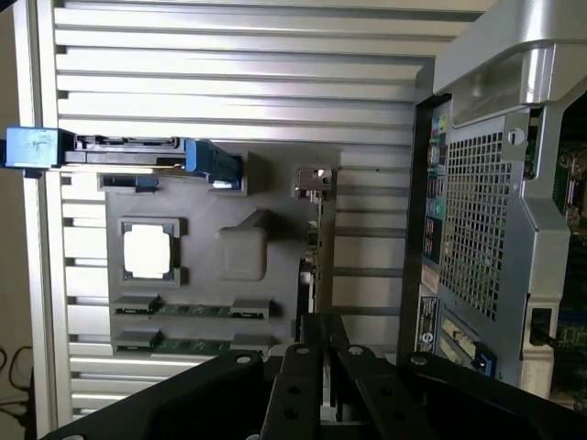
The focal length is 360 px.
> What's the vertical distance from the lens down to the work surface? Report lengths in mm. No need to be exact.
345 mm
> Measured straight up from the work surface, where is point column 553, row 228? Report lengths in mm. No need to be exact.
169 mm
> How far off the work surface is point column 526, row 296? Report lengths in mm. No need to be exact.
168 mm
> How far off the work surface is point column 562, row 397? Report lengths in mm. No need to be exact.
25 mm
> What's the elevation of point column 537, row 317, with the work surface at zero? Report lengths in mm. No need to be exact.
169 mm
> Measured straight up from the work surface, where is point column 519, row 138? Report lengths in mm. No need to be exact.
154 mm
